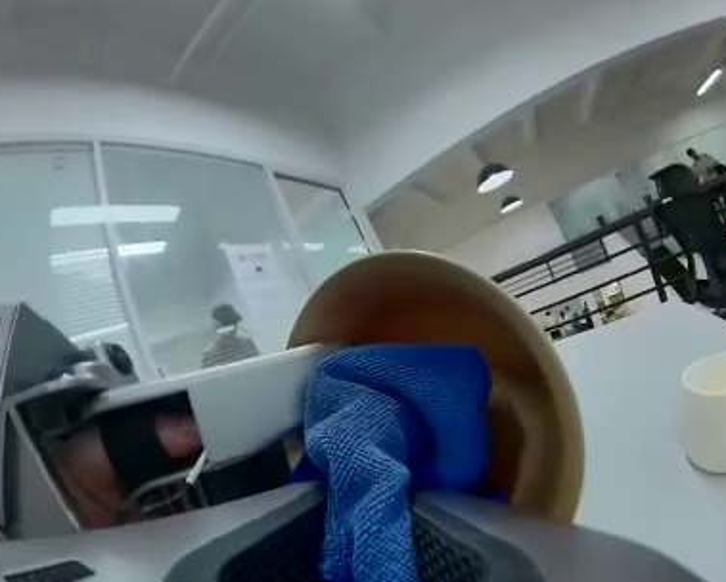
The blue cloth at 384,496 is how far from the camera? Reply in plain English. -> The blue cloth at 384,496 lies at roughly 2.9 in from the camera.
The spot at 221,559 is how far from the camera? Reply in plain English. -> The spot at 221,559 lies at roughly 1.7 in from the camera.
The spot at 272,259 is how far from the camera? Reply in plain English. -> The spot at 272,259 lies at roughly 63.0 in from the camera.
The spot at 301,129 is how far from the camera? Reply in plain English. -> The spot at 301,129 lies at roughly 91.9 in from the camera.
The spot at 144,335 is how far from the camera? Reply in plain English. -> The spot at 144,335 lies at roughly 36.3 in from the camera.
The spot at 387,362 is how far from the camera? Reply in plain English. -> The spot at 387,362 lies at roughly 3.9 in from the camera.
